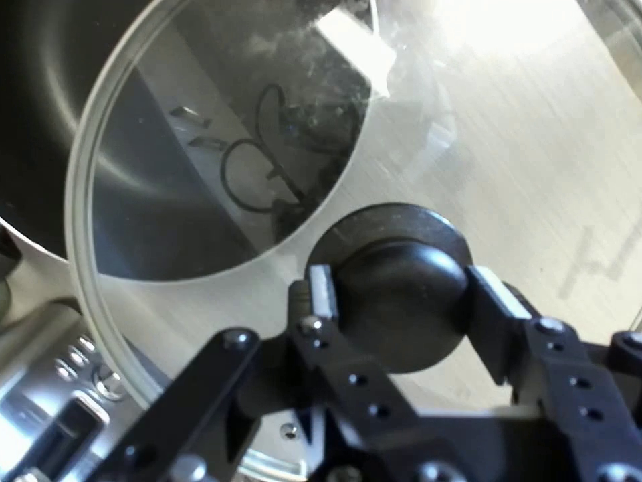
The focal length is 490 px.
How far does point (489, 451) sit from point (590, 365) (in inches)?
1.30

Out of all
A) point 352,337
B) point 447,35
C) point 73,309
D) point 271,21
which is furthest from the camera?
point 73,309

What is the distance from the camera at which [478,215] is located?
366 millimetres

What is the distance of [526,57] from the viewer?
33.0cm

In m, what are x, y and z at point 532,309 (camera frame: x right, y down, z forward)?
(0.060, 0.019, 0.141)

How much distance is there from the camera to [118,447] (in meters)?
0.084

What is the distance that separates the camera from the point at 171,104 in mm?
209

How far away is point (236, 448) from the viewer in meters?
0.111

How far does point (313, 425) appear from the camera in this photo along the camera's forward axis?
11.1 centimetres

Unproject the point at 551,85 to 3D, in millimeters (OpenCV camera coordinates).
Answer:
(155, -105, 335)

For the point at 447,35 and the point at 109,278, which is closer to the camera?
the point at 109,278

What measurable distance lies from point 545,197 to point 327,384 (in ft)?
1.028

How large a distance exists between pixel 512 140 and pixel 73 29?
31.9 centimetres

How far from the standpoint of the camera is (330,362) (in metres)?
0.104

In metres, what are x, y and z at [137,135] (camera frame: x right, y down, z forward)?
(-0.079, -0.045, 0.209)

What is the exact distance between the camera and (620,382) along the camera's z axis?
0.116 m

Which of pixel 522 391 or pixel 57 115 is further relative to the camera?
pixel 57 115

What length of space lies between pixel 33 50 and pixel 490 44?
315 millimetres

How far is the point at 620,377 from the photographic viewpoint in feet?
0.384

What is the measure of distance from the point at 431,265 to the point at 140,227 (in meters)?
0.137

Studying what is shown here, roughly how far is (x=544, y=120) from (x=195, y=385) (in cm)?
32.2

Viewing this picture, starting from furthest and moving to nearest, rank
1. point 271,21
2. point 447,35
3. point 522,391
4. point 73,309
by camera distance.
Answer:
point 73,309 → point 447,35 → point 271,21 → point 522,391
